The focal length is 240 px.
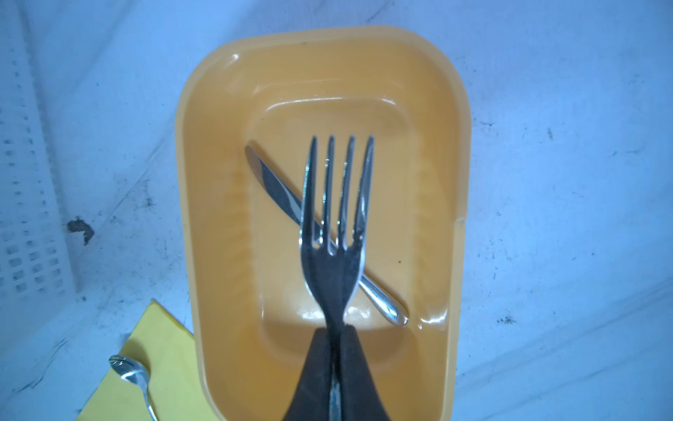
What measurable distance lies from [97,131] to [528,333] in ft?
1.349

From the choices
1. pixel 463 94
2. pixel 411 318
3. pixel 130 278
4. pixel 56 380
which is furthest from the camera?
pixel 56 380

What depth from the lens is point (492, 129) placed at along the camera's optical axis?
6.78 inches

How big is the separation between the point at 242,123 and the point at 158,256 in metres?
0.153

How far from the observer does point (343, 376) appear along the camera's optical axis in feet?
0.226

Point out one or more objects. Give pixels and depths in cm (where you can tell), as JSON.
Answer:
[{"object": "orange tub", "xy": [204, 219], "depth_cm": 15.6}, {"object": "knife", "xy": [277, 193], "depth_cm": 19.8}, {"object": "fork", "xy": [334, 275]}]

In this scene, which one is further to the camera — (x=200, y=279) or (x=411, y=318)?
(x=411, y=318)

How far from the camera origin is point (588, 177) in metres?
0.168

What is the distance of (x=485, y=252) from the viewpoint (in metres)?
0.185

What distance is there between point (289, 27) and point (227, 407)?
0.868 ft

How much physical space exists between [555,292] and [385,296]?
0.129 metres

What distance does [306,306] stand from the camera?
21.2 cm

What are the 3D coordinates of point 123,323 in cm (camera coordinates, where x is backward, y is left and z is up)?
(-25.0, 22.1, -11.9)

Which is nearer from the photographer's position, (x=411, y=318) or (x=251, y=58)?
(x=251, y=58)

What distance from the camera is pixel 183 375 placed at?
0.244m

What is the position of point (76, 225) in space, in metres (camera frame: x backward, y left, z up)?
(-0.240, 0.260, -0.021)

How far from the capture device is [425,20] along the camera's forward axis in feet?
0.553

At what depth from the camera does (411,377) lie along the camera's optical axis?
0.181 metres
